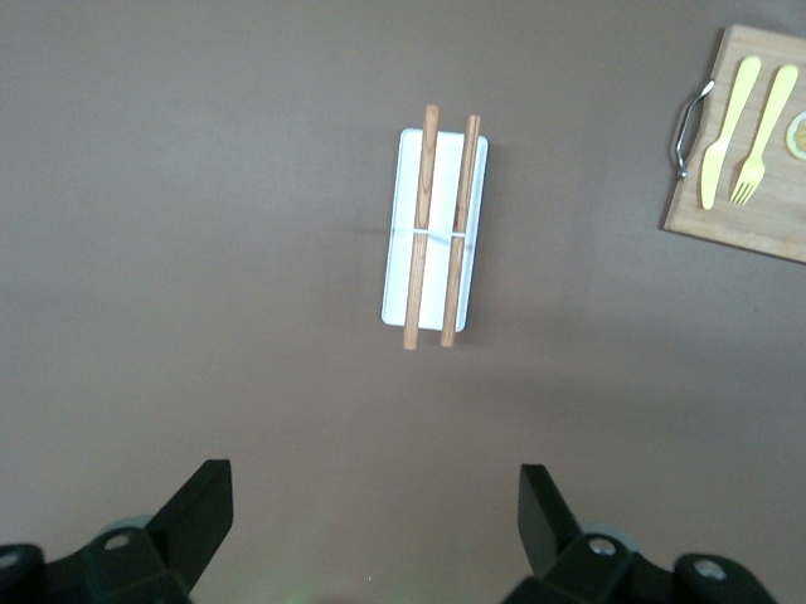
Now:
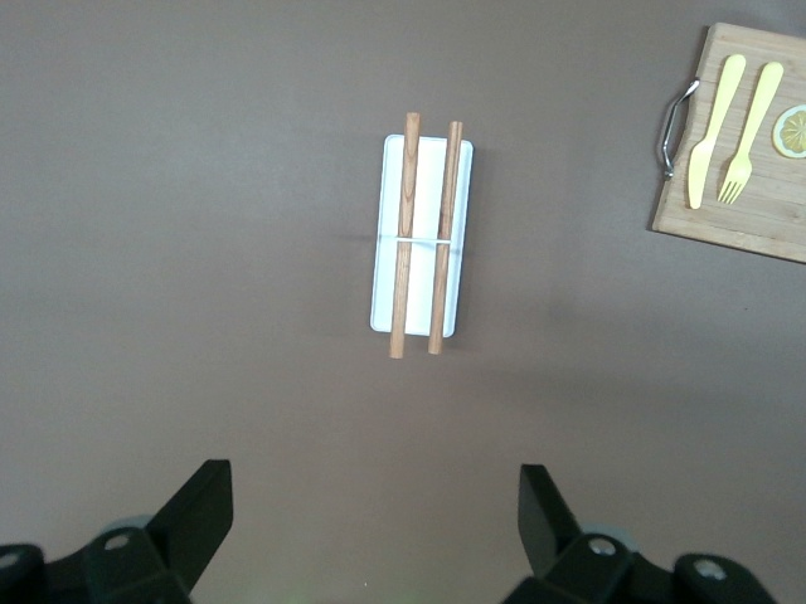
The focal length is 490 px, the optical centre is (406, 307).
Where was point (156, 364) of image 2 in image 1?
[167, 353]
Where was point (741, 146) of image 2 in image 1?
[754, 148]
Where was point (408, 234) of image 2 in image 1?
[425, 226]
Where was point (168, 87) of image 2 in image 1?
[186, 77]
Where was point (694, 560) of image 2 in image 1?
on the gripper
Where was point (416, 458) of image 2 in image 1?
[423, 452]
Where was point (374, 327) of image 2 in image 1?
[385, 321]
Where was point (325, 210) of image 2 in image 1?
[339, 203]
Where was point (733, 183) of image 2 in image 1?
[746, 184]
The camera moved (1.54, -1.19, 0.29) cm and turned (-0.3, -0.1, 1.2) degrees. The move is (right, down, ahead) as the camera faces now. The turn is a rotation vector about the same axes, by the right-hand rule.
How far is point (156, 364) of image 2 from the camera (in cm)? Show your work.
In image 1: (167, 353)
Lens distortion: small
Without the rotation = (167, 353) rotated by (0.3, 0.1, -1.2) degrees = (169, 355)
Shift in x = 169 - 156 = 13 px
Pixels from centre = 169 - 406 = -237 px
Depth = (focal length * move right - pixels from centre * move ahead) / shift = (490 * 1.54 - (-237) * 0.29) / 13 = (754.6 - (-68.73)) / 13 = 823.33 / 13 = 63.3 cm
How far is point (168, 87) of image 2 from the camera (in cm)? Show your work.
In image 1: (186, 77)
Lens distortion: small
Without the rotation = (186, 77) rotated by (0.3, 0.1, -1.2) degrees = (182, 79)
Shift in x = 182 - 168 = 14 px
Pixels from centre = 182 - 406 = -224 px
Depth = (focal length * move right - pixels from centre * move ahead) / shift = (490 * 1.54 - (-224) * 0.29) / 14 = (754.6 - (-64.96)) / 14 = 819.56 / 14 = 58.5 cm
